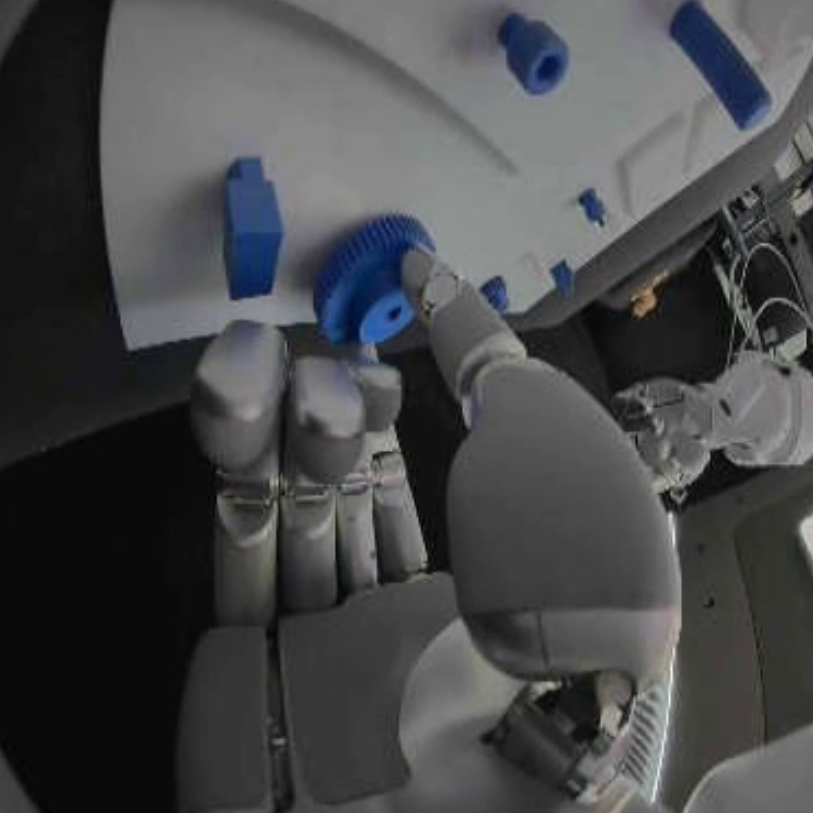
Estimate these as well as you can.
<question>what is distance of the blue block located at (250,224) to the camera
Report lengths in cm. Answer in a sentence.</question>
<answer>The blue block located at (250,224) appears at a camera distance of 5.5 centimetres.</answer>
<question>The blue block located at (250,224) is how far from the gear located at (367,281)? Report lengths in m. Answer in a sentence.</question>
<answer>Taking depth into account, the gear located at (367,281) and the blue block located at (250,224) are 0.074 metres apart.</answer>
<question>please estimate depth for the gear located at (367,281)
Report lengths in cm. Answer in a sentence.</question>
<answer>The gear located at (367,281) lies at roughly 12.7 centimetres from the camera.</answer>
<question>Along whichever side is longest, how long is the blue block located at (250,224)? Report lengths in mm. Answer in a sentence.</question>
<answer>The length of the blue block located at (250,224) is about 31 millimetres.</answer>
